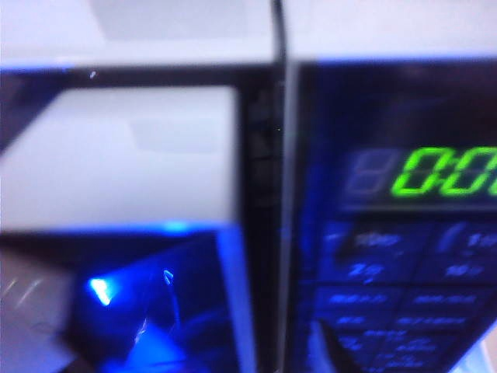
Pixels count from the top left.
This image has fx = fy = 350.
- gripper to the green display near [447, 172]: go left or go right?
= right
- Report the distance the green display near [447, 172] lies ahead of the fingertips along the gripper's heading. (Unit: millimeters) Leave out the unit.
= 7
